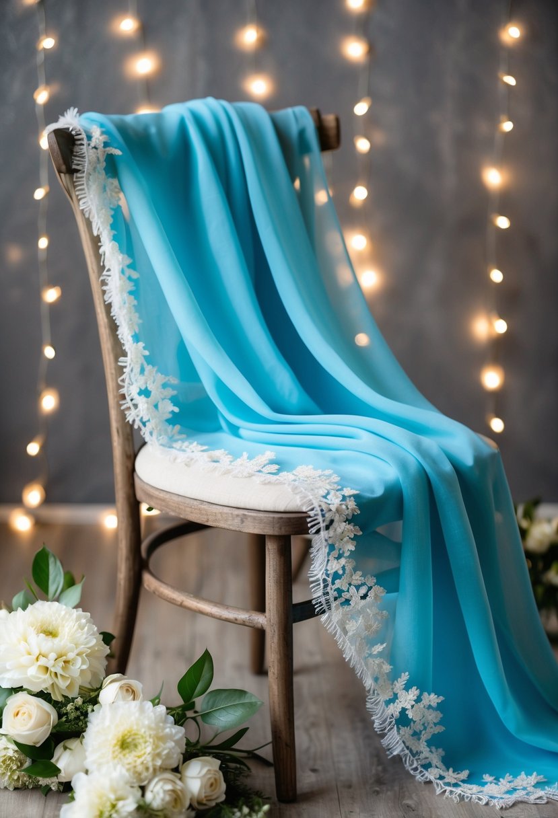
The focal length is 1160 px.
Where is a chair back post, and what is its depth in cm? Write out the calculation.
Pixel: (114, 415)
Edges: (68, 132), (122, 668)
Size in pixels = sqrt((122 - 68)**2 + (668 - 132)**2) = 539 px
Actual size ~ 96.1 cm
Depth = focal length * actual size / size in pixels = 1160 * 96.1 / 539 = 206.8 cm
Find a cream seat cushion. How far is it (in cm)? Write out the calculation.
Pixel: (213, 484)
Edges: (136, 465), (301, 507)
Size in pixels = sqrt((301 - 136)**2 + (507 - 465)**2) = 170 px
Actual size ~ 27.2 cm
Depth = focal length * actual size / size in pixels = 1160 * 27.2 / 170 = 185.6 cm
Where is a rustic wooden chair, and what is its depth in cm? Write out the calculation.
Pixel: (200, 516)
Edges: (68, 133), (284, 796)
Size in pixels = sqrt((284 - 68)**2 + (796 - 133)**2) = 697 px
Actual size ~ 116.3 cm
Depth = focal length * actual size / size in pixels = 1160 * 116.3 / 697 = 193.6 cm
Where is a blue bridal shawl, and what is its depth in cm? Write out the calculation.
Pixel: (318, 418)
Edges: (136, 118), (543, 796)
Size in pixels = sqrt((543 - 136)**2 + (796 - 118)**2) = 791 px
Actual size ~ 136.5 cm
Depth = focal length * actual size / size in pixels = 1160 * 136.5 / 791 = 200.2 cm
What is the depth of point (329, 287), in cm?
224.9
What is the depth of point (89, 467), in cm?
308.1
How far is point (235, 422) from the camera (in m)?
2.011
